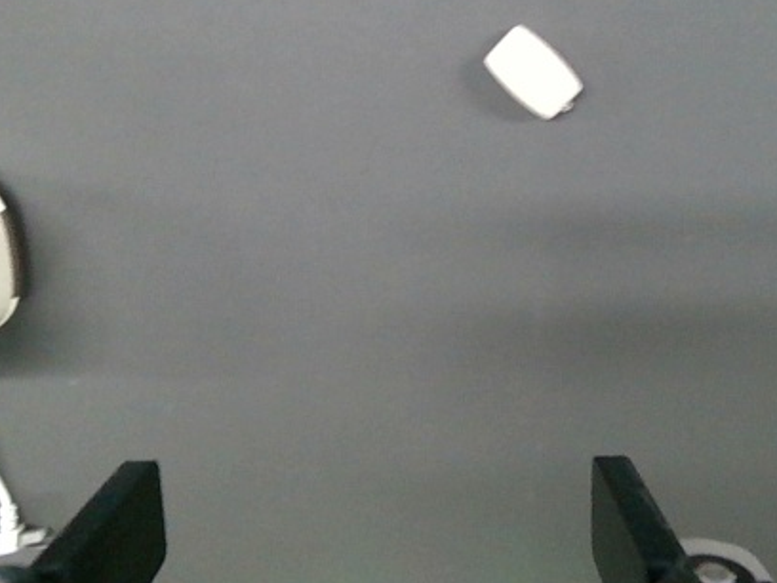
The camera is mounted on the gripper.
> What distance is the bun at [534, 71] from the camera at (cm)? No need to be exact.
49 centimetres
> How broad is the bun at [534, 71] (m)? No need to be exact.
0.04 metres
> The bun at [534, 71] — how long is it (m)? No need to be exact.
0.07 metres
